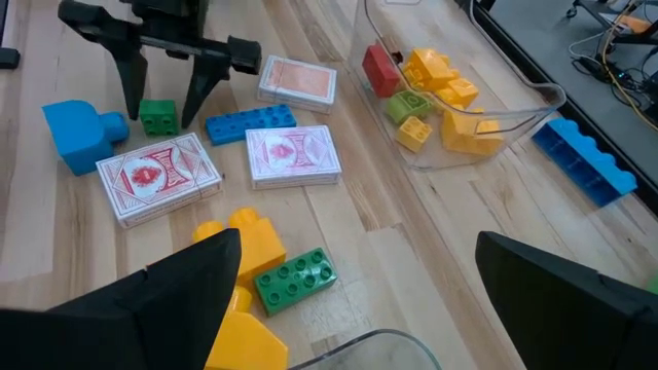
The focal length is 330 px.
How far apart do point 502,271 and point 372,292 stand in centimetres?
22.5

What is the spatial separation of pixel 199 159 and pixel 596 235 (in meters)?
0.463

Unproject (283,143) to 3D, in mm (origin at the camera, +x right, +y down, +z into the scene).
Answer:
(-49, -45, 356)

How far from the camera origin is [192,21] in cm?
31.7

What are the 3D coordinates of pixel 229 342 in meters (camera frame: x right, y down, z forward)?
(-0.069, 0.109, 0.231)

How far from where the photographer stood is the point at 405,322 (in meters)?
0.297

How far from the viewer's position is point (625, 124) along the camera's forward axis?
7.253 ft

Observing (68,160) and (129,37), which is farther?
(129,37)

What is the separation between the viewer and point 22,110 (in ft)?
1.095

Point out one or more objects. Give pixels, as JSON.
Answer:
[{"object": "clear tub", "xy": [494, 108]}]

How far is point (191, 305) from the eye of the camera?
0.252 ft

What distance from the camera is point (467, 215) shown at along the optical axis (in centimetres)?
37.8

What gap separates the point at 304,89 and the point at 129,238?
248 millimetres

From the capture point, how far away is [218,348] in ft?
0.747

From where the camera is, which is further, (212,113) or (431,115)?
(212,113)

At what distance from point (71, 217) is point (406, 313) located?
0.306 meters

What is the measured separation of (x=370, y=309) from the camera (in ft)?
0.972

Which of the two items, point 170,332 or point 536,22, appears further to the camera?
point 536,22
